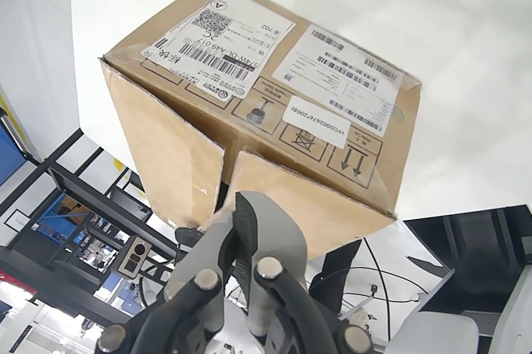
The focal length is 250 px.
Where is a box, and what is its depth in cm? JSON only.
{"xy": [226, 87], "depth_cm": 17.8}
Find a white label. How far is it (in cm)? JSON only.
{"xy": [219, 48], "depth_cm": 19.1}
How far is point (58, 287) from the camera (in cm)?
81.5
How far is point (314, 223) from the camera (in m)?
0.21
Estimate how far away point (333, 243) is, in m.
0.23
